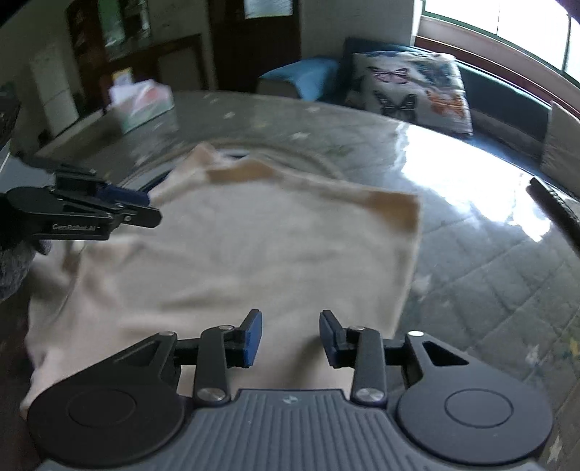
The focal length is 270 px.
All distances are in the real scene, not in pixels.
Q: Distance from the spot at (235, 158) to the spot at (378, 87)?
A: Roughly 46.6 in.
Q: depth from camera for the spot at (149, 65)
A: Roughly 81.4 in.
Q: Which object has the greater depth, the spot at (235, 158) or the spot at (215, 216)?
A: The spot at (235, 158).
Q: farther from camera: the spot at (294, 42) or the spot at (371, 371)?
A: The spot at (294, 42).
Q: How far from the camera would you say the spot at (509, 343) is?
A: Roughly 6.2 in.
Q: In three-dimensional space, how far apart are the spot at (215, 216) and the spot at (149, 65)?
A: Roughly 118.3 in.
